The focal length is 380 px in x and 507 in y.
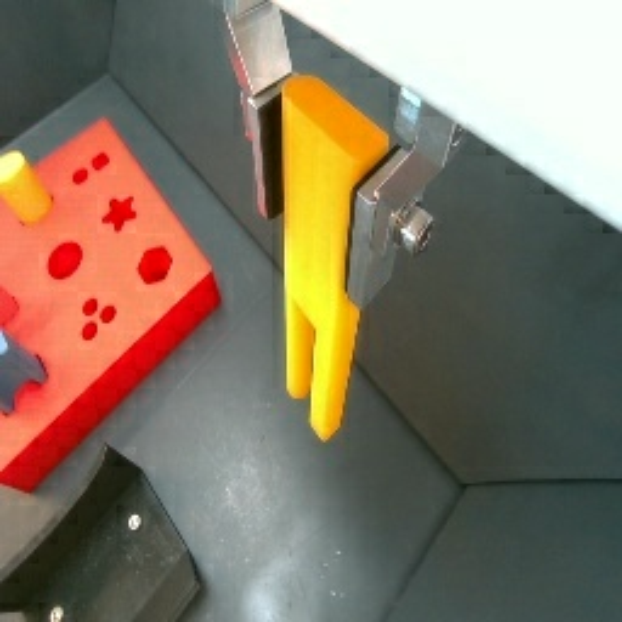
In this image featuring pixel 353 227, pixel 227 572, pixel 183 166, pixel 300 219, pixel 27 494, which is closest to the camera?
pixel 353 227

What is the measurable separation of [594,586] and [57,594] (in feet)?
1.334

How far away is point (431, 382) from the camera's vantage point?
0.348 metres

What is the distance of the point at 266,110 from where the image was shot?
125 mm

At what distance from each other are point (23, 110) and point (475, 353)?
61.1 cm

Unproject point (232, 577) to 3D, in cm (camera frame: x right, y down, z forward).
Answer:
(-6.2, 17.3, 32.6)

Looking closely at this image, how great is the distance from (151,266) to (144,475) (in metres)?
0.159

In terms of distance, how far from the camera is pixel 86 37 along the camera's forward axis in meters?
0.531

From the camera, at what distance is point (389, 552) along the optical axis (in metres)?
0.331

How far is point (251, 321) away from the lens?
415mm

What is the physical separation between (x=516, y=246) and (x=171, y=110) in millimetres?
431

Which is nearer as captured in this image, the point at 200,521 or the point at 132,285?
the point at 200,521

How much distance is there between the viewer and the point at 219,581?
32.4 cm

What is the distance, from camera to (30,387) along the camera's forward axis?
13.30 inches

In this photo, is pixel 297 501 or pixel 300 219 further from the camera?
pixel 297 501

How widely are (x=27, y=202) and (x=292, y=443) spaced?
331 mm

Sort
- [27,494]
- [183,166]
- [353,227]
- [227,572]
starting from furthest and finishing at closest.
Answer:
[183,166], [27,494], [227,572], [353,227]

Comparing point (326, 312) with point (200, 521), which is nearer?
point (326, 312)

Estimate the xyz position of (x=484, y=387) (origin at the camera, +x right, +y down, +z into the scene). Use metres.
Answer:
(0.154, 0.049, 0.321)

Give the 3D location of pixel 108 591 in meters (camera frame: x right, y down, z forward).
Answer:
(-0.165, 0.178, 0.316)

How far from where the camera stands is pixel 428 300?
0.340 meters

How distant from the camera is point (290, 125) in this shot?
0.408 ft

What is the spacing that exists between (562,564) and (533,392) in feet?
0.304
